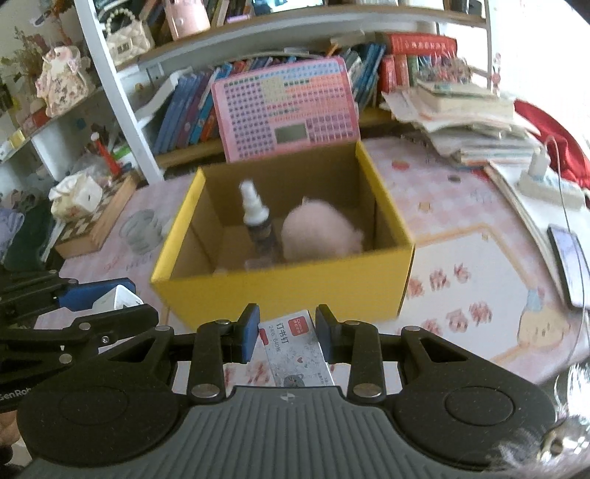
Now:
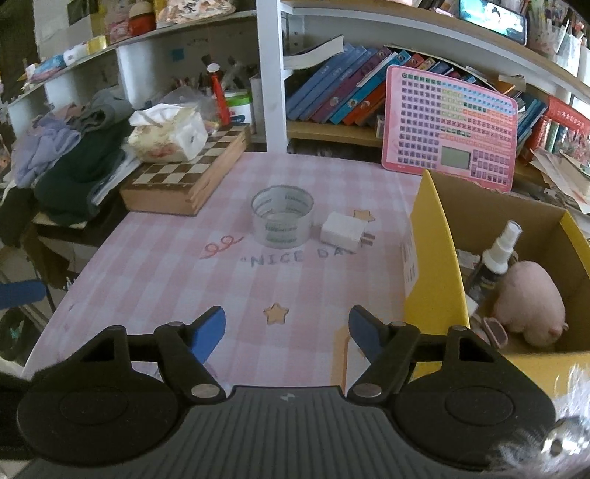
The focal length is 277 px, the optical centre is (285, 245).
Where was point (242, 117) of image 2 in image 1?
[129, 164]
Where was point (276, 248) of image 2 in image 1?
[140, 255]
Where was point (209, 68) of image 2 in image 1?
[92, 138]
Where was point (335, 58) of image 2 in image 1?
[175, 94]
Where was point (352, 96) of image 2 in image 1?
[199, 117]
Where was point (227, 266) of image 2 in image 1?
[114, 275]
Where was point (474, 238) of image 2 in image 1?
[272, 200]
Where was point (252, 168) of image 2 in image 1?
[137, 202]
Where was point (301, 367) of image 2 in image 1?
hidden
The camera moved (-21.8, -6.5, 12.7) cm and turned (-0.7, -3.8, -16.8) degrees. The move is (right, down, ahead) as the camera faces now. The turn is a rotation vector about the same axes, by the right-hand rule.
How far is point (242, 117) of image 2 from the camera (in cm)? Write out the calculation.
Same point in image 1: (129, 164)
Lens distortion: too large to triangulate
Depth ≈ 57.9 cm
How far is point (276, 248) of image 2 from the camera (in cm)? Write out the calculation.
Same point in image 1: (140, 255)
Lens distortion: too large to triangulate
Depth ≈ 35.1 cm
